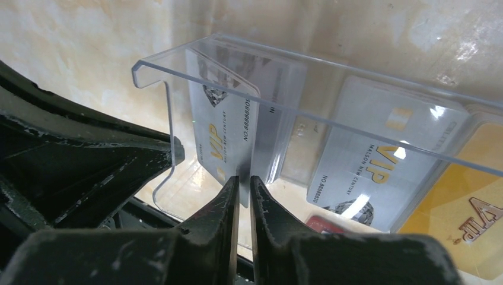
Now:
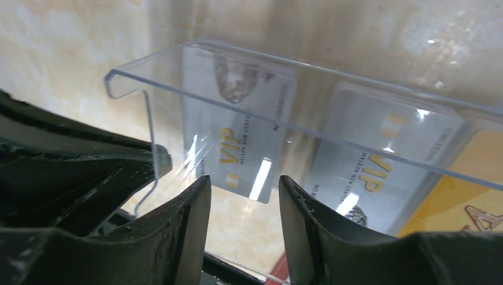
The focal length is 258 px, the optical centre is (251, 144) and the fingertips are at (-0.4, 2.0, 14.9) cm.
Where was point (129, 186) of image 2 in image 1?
[143, 174]
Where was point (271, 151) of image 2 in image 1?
[282, 143]
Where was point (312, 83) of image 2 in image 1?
[322, 77]
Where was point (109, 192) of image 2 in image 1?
[125, 179]
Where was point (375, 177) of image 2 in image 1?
[381, 168]
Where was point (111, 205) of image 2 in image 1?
[125, 192]
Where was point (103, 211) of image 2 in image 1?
[118, 197]
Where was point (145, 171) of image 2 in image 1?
[159, 160]
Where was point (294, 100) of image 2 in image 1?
[305, 93]
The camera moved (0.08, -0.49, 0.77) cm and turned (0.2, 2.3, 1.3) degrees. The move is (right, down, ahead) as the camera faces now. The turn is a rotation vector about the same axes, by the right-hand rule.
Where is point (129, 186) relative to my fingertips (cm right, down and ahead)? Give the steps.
Match in image 1: (143, 174)
Lens distortion: small
Corrected for the turn = (143, 174) rotated by (-0.2, -2.3, -1.3) degrees = (131, 178)
Disparity in y = 178 - 186 = -8 px, too small to triangulate
Depth: about 14.5 cm
Right of the camera = (x - centre x) * depth / focal length = (129 - 251) * 14.5 / 258 = -6.9 cm
Down from the camera = (y - centre y) * depth / focal length = (186 - 144) * 14.5 / 258 = 2.4 cm
Offset = (right, down, depth) - fingertips = (-6.9, 2.4, 14.5) - (-0.4, 2.0, 14.9) = (-6.5, 0.4, -0.4) cm
Would closing now pinch that exact spot? no
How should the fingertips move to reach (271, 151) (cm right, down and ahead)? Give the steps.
Match in image 1: (282, 143)
Lens distortion: small
Corrected for the turn = (282, 143) rotated by (-0.2, -2.3, -1.3) degrees = (272, 143)
Disparity in y = 143 - 151 = -8 px, too small to triangulate
Depth: about 15.7 cm
Right of the camera = (x - centre x) * depth / focal length = (271 - 251) * 15.7 / 258 = 1.2 cm
Down from the camera = (y - centre y) * depth / focal length = (151 - 144) * 15.7 / 258 = 0.4 cm
Offset = (right, down, depth) - fingertips = (1.2, 0.4, 15.7) - (-0.4, 2.0, 14.9) = (1.6, -1.6, 0.8) cm
Would closing now pinch that exact spot? no
